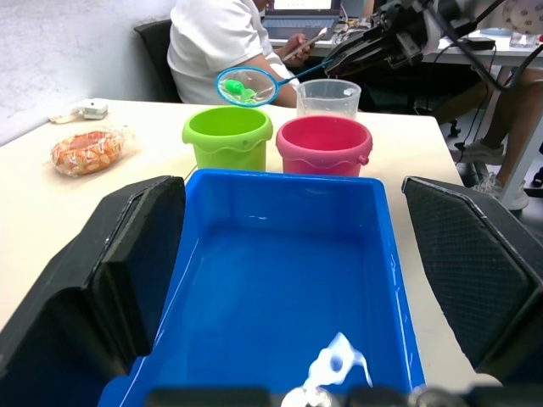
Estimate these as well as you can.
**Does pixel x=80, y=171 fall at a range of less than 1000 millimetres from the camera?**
yes

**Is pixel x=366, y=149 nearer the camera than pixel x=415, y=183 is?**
no

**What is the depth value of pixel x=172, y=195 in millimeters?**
around 85 millimetres

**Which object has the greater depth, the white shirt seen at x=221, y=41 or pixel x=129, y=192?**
the white shirt seen at x=221, y=41

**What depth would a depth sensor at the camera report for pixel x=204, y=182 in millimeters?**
around 322 millimetres

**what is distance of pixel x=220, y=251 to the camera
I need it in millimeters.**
around 322 millimetres

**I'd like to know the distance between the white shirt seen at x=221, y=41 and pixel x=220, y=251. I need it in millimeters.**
around 683 millimetres

